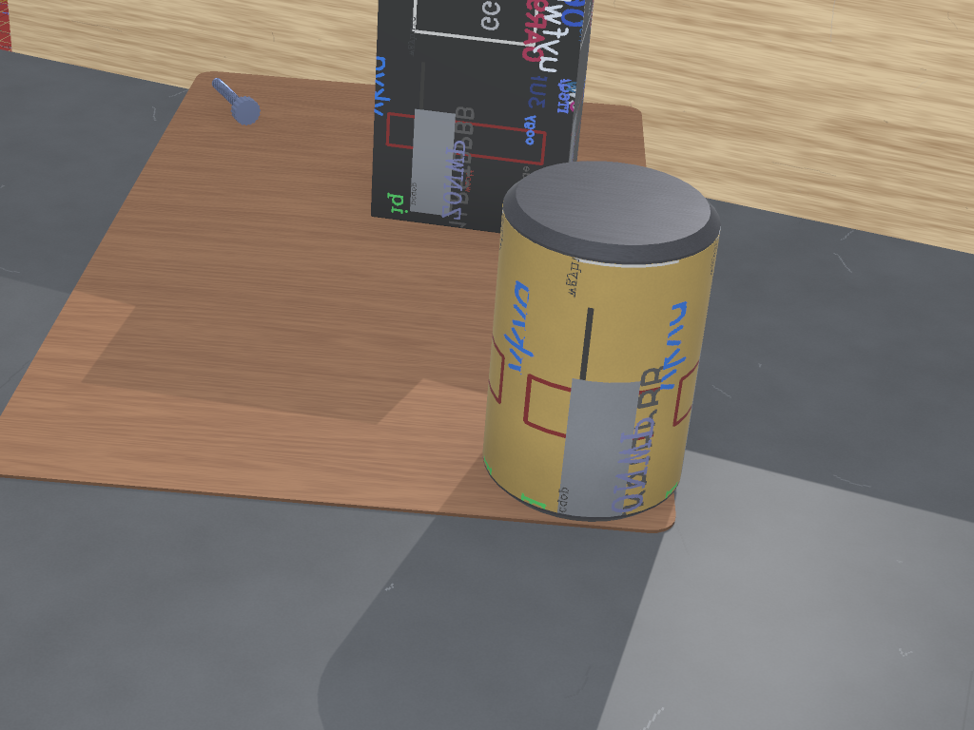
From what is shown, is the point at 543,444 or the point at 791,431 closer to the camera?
the point at 543,444

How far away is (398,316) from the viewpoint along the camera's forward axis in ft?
2.259

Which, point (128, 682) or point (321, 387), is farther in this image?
point (321, 387)

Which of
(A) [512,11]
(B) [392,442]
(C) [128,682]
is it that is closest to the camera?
(C) [128,682]

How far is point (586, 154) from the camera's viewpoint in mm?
853

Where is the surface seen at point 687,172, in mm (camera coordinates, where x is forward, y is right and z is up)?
(1165, 145, 140)

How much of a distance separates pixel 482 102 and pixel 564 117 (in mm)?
38

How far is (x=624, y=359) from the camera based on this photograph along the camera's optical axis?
0.533 m

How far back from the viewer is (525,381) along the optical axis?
549 millimetres

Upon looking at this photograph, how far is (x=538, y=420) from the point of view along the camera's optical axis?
1.809 feet

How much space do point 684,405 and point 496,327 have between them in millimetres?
71

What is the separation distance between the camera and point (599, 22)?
3.724ft

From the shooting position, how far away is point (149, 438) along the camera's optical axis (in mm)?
597

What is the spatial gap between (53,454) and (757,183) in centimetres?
68.6

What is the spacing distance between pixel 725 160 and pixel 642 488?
2.056ft

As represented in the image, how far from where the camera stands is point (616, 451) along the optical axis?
552 millimetres

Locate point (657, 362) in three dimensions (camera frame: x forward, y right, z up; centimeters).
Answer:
(53.8, 5.7, 0.1)
